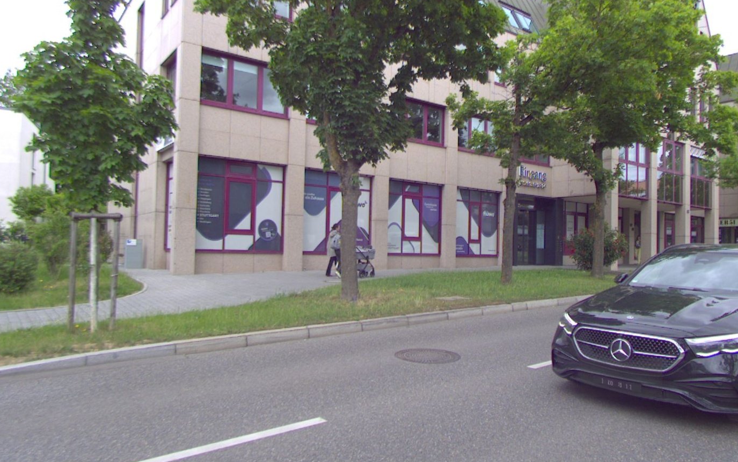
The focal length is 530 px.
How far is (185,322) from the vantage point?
806 centimetres

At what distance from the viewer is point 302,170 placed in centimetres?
1876

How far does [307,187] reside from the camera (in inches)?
762

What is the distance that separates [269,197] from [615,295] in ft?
47.4

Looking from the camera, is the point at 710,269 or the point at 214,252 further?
the point at 214,252

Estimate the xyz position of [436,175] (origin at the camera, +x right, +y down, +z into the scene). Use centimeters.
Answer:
(286, -224, 2258)

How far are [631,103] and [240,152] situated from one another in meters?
13.0

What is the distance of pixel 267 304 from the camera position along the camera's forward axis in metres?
10.1

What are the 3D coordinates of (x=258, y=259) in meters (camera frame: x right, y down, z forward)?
(-3.75, 0.93, 18.21)

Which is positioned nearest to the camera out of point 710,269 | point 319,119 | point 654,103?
point 710,269

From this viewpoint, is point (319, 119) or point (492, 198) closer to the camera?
point (319, 119)

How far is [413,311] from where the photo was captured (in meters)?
9.61

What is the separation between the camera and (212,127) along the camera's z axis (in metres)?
17.1

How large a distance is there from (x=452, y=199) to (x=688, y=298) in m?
18.1

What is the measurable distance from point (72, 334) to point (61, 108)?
3.03 m

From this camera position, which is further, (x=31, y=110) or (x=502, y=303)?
(x=502, y=303)

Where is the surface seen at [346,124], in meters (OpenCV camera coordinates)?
(-0.45, -2.11, 11.01)

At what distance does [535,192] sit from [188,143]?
1704cm

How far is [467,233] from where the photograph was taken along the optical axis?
23945 millimetres

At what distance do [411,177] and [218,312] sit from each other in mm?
13974

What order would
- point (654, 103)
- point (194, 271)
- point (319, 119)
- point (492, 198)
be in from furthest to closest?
point (492, 198), point (654, 103), point (194, 271), point (319, 119)

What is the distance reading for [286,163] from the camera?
18.5 meters

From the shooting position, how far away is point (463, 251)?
2382 cm
